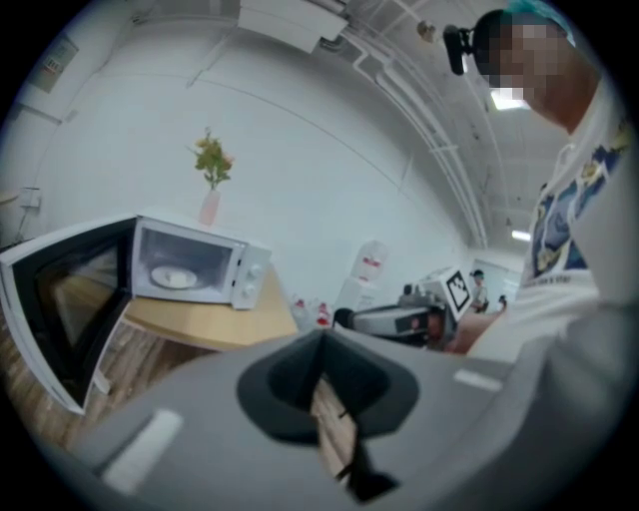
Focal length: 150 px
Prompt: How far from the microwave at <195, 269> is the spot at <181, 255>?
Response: Close to 0.3 ft.

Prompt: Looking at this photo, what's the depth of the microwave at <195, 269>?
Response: I'd say 1.7 ft.

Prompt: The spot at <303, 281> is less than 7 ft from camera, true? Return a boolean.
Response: true

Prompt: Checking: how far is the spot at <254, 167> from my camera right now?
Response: Around 3.5 ft.

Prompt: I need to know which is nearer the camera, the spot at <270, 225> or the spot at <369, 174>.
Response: Pretty sure it's the spot at <270, 225>.

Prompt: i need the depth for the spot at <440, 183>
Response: It's roughly 7.4 ft from the lens.

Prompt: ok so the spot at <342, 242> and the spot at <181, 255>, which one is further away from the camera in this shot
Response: That would be the spot at <342, 242>.

